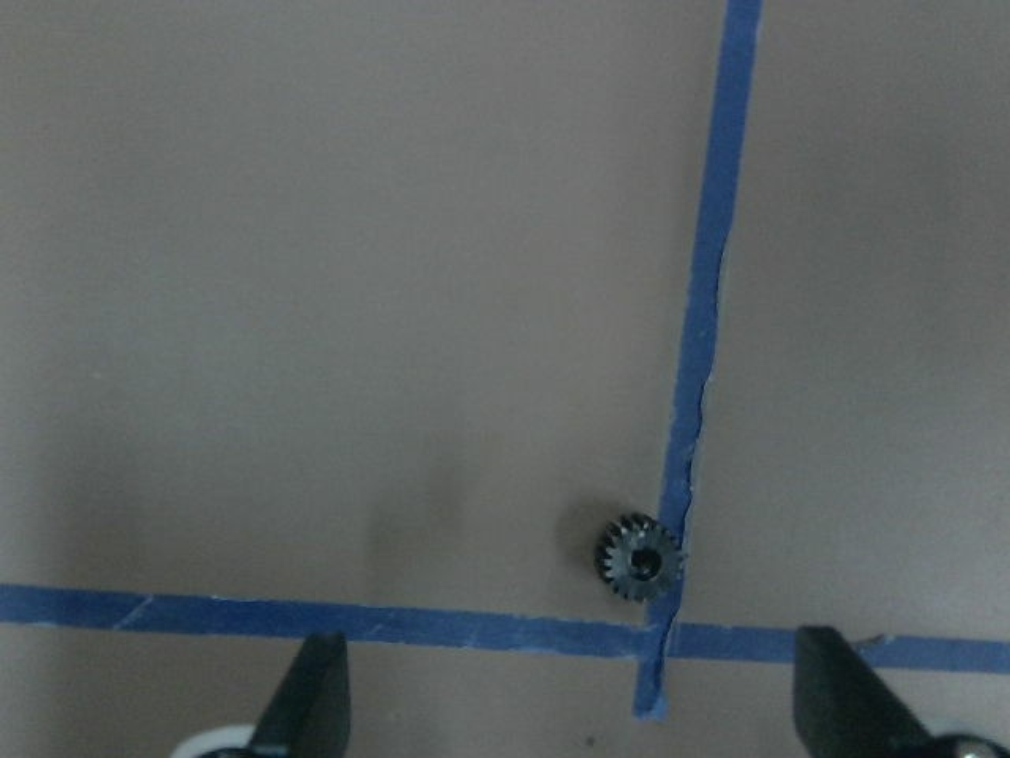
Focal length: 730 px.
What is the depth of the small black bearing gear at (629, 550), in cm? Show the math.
Real size ≈ 2.4 cm
Endpoints: (606, 527), (668, 589)
Size in the image = √((668 - 606)² + (589 - 527)²) = 88 px
Depth = focal length × real size / size in the image = 730 × 2.4 / 88 = 19.9 cm
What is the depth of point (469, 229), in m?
0.192
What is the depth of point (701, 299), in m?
0.200
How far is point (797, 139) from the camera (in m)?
0.201
